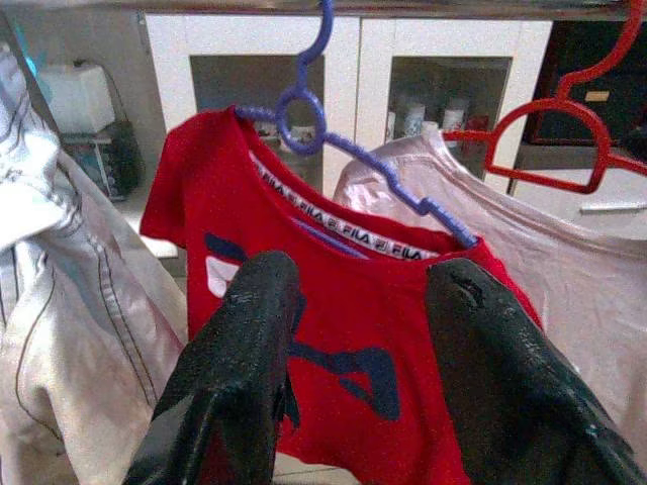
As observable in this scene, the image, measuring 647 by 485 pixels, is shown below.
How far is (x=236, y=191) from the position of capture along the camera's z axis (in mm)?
341

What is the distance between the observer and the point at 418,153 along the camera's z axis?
1.146 ft

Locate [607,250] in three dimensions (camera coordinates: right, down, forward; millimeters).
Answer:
(204, 5, 300)

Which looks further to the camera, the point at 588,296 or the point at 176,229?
the point at 176,229

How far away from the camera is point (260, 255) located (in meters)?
0.092

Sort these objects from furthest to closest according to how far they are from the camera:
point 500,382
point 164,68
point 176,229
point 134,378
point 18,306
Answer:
point 164,68, point 176,229, point 134,378, point 18,306, point 500,382

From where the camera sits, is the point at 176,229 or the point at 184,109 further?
the point at 184,109

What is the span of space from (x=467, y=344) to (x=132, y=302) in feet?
0.911

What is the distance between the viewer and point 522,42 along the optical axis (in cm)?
80.6

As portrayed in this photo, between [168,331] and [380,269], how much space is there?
7.65 inches

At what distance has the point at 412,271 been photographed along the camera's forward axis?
10.33 inches

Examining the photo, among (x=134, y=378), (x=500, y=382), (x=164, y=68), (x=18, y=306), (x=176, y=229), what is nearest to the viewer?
(x=500, y=382)

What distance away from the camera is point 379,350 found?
1.026ft

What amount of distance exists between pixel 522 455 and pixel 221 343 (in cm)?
4.9

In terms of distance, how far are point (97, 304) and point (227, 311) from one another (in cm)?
23.0

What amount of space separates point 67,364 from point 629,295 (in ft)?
1.197

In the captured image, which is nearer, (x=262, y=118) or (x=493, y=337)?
(x=493, y=337)

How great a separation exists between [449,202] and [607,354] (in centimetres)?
16.4

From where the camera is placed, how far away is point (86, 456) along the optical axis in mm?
209

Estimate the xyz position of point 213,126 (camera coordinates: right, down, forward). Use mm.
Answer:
(-93, -95, 335)

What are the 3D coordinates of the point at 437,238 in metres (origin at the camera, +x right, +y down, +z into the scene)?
(0.068, -0.003, 0.257)

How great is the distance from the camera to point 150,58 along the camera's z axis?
76.6 centimetres

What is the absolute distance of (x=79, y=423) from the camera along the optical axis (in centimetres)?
20.8
